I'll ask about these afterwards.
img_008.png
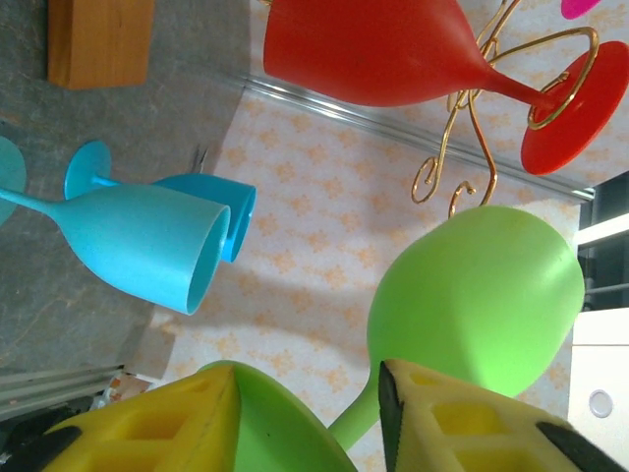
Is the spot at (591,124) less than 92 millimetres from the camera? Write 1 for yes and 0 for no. 0
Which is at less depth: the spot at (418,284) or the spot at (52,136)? the spot at (418,284)
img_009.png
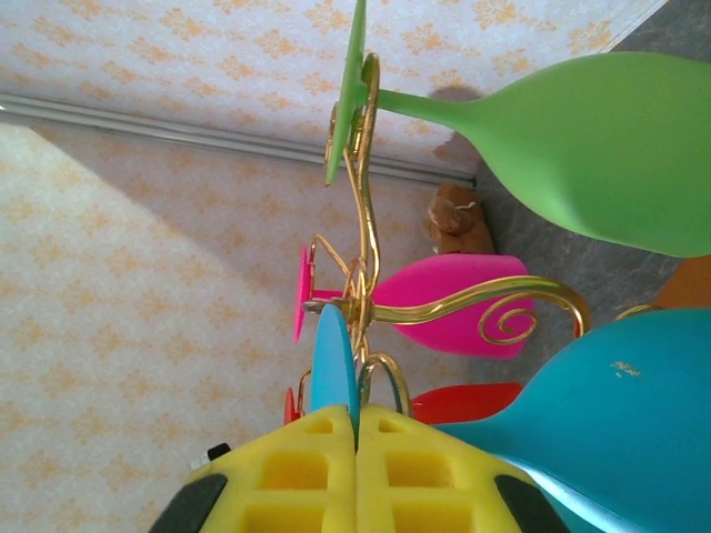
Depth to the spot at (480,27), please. about 521 millimetres
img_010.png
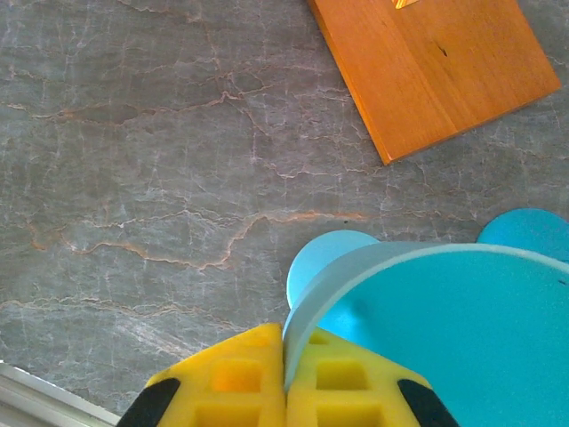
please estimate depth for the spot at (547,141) about 239 millimetres
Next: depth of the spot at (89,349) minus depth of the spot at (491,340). about 143 millimetres
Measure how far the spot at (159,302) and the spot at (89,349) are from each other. about 61 millimetres
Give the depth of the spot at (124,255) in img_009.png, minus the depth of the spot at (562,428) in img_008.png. 730 millimetres
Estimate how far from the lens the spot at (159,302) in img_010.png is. about 247 millimetres
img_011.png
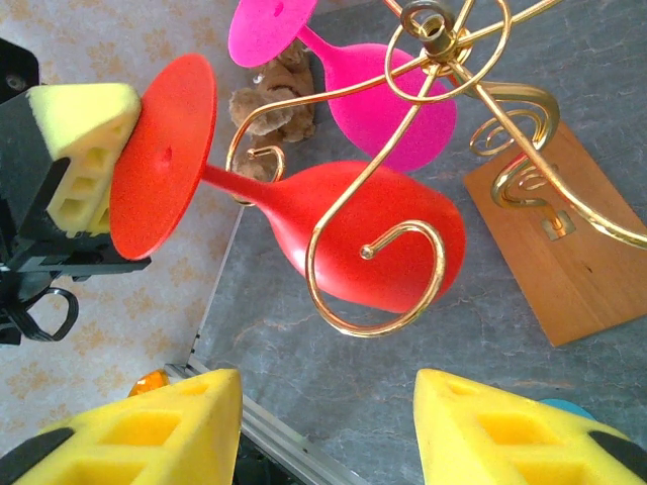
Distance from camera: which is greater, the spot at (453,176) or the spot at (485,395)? the spot at (453,176)
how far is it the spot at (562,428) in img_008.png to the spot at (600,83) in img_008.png about 197 millimetres
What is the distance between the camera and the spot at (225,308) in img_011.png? about 705 millimetres
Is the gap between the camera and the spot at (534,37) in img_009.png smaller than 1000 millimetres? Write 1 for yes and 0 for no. 1
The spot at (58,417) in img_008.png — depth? about 460 millimetres
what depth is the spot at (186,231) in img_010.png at about 250 millimetres
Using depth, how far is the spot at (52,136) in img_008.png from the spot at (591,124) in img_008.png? about 379 millimetres
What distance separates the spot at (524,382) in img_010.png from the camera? about 96 millimetres
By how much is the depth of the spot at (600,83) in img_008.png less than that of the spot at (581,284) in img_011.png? 184 millimetres
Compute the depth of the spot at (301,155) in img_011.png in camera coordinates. about 691 millimetres
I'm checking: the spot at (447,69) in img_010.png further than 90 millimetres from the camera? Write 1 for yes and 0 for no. 1
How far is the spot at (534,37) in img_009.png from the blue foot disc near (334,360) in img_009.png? about 555 millimetres
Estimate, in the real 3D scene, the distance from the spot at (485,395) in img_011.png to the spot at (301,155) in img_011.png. about 644 millimetres
